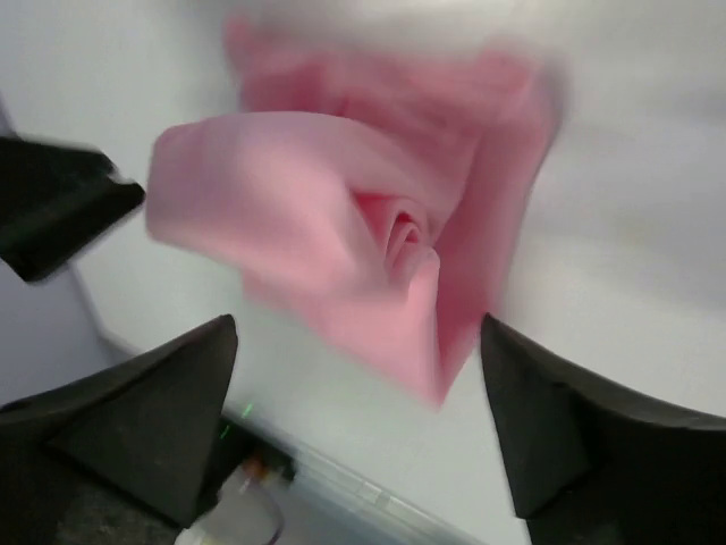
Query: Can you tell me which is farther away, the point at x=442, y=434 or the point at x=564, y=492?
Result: The point at x=442, y=434
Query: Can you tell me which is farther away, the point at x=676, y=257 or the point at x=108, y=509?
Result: The point at x=676, y=257
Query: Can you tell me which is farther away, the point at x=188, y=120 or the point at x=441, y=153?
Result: The point at x=188, y=120
